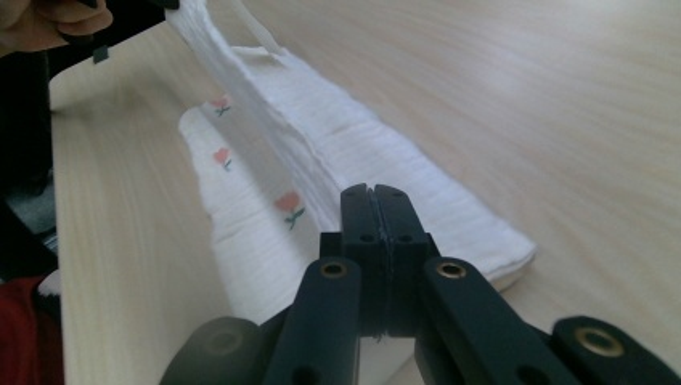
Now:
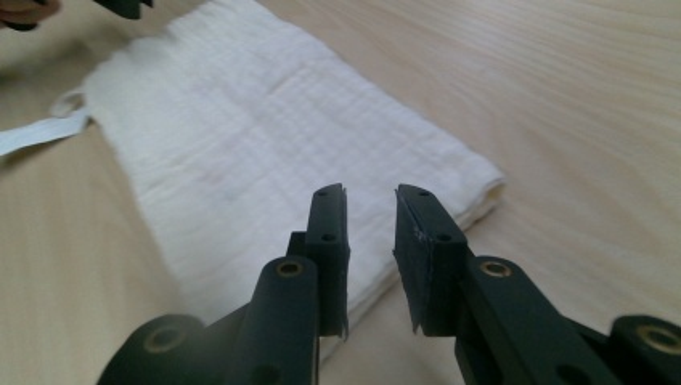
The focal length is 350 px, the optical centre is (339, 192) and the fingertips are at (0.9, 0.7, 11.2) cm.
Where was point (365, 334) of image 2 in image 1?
out of view
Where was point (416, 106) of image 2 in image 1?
[453, 172]
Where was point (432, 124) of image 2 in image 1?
[467, 190]
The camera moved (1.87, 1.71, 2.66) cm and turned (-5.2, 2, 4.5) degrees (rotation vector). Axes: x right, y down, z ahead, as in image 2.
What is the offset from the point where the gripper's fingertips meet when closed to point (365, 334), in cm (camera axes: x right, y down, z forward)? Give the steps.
Same point in image 1: out of view, so can't triangulate
Estimated depth ≈ 13.2 cm
Right of the camera = (x - centre x) · depth / focal length = (365 - 339) · 13.2 / 350 = 1.0 cm
Down from the camera = (y - centre y) · depth / focal length = (334 - 192) · 13.2 / 350 = 5.4 cm
From the fingertips = (right, down, depth) - fingertips = (1.0, 5.4, 13.2) - (0.9, 0.7, 11.2) = (0.1, 4.7, 2.0) cm
Between the fingers? no
